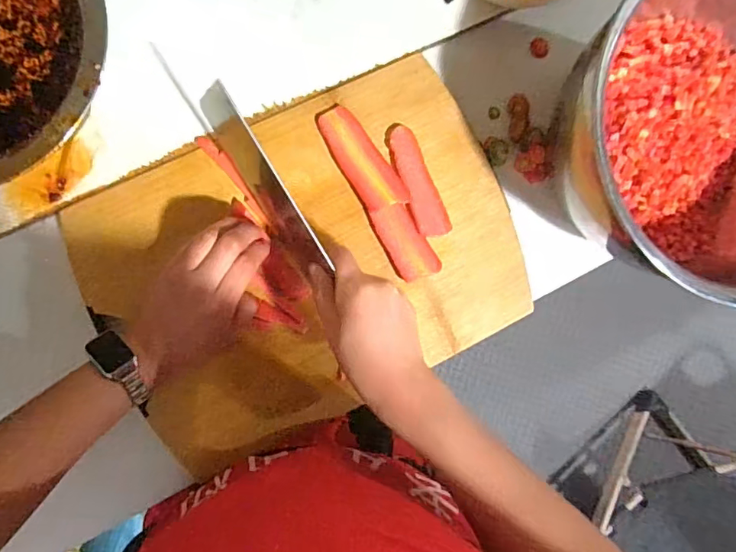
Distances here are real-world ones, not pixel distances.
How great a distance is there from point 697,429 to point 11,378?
74.62 inches

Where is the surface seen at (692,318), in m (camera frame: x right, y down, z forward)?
(1.026, 0.136, 1.729)

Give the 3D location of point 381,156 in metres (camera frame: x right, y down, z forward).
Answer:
(0.011, -0.110, 0.476)

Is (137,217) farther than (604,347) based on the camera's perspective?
No

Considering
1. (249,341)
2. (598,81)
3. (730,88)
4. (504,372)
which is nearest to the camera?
(598,81)

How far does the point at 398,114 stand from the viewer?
0.488 m

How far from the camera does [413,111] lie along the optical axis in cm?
49.1

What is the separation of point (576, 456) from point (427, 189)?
1.436 m

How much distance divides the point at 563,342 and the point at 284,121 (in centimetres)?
136.1

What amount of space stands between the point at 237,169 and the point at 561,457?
1504 millimetres

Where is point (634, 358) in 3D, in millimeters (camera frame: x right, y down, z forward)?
(833, 259, 1693)

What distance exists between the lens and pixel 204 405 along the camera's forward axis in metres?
0.452

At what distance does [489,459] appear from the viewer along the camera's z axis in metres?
0.342

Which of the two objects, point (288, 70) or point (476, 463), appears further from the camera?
point (288, 70)

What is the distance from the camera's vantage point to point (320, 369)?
47.7 cm

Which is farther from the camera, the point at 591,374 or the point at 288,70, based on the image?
the point at 591,374

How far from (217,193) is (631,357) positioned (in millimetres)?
1602

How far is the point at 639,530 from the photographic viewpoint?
59.34 inches

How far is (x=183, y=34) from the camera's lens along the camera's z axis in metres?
0.441

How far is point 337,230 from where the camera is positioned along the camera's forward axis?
0.480 m

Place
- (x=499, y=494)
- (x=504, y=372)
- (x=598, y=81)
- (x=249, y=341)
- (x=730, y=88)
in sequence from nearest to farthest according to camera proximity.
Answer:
1. (x=499, y=494)
2. (x=598, y=81)
3. (x=249, y=341)
4. (x=730, y=88)
5. (x=504, y=372)

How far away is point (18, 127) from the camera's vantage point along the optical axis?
0.354 metres

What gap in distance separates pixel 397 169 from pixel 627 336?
1.454 meters
